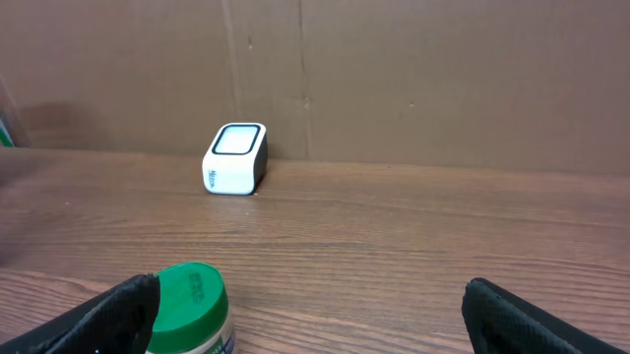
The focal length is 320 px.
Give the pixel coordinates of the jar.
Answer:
[192,305]

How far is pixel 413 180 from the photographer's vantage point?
54.6 centimetres

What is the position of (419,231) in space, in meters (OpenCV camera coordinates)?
(0.140, 0.073, 0.416)

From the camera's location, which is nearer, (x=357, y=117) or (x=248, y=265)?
(x=248, y=265)

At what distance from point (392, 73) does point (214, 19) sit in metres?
0.338

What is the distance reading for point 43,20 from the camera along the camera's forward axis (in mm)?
677

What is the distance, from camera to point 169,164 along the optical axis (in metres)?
0.664

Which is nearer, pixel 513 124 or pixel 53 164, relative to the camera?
pixel 513 124

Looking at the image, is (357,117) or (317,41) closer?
(317,41)

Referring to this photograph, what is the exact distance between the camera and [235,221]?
1.507ft

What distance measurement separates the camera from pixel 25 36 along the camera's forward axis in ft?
2.322

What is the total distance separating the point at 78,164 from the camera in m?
0.689

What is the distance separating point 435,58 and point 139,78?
59.1 centimetres

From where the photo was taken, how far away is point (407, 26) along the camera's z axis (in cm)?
51.1

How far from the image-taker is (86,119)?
0.763 metres

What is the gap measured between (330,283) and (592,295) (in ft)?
0.845

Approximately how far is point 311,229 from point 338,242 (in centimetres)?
4.5

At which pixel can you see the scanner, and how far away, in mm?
(237, 159), 513 mm

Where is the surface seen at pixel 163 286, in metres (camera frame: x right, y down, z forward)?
(-0.112, 0.084, 0.239)
